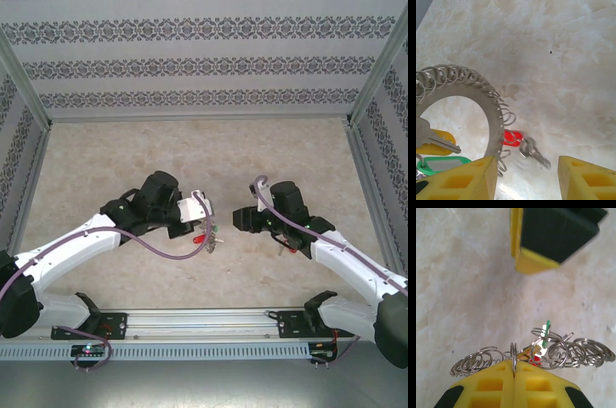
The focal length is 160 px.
Should the end effector go left or right so it's aligned with the red-tagged key at (513, 137)?
Answer:
left
Should the end effector go left or right so it's aligned with the yellow-tagged key at (422, 135)?
Answer:
left
Measured only along the gripper's pointing direction, how far away from the fingertips is the red-tagged key at (513, 137)? [inches] Number only.
Answer:
5.2
What is the depth gap between the gripper fingertips and the yellow-tagged key at (422, 135), along the approach direction only? [inches] Number only.
Answer:
1.5
